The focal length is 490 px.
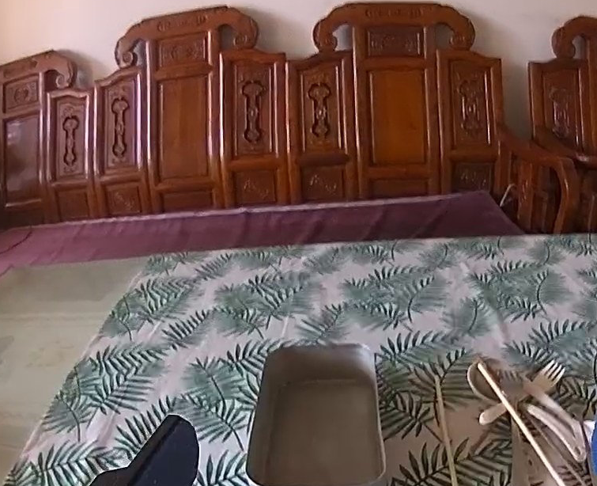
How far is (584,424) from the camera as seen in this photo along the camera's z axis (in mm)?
425

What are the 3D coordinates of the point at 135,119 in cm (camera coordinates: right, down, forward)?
(-57.9, -42.9, 159.7)

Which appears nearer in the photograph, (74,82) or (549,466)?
(549,466)

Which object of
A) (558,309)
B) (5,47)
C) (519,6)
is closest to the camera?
(558,309)

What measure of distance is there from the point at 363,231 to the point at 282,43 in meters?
0.723

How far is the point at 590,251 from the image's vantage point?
32.18 inches

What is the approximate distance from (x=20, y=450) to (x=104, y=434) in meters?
0.119

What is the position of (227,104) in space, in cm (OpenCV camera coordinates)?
(-24.5, -45.4, 155.1)

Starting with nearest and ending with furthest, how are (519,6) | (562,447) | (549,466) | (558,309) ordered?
(549,466) → (562,447) → (558,309) → (519,6)

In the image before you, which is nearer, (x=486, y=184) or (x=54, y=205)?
(x=486, y=184)

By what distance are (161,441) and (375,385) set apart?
0.447 metres

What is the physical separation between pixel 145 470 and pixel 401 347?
553mm

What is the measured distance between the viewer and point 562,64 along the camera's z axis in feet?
4.566

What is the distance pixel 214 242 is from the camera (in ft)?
4.297

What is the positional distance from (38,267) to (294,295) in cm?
63.6

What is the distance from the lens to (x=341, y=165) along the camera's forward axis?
1.535 m

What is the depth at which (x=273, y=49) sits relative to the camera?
154.7 centimetres

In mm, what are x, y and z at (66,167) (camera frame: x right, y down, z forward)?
(-875, -287, 1653)

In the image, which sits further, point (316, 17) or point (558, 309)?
point (316, 17)

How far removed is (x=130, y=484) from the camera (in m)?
0.087

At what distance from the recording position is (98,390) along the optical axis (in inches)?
23.01

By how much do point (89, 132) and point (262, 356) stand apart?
53.05 inches

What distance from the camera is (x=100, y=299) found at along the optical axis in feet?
2.707
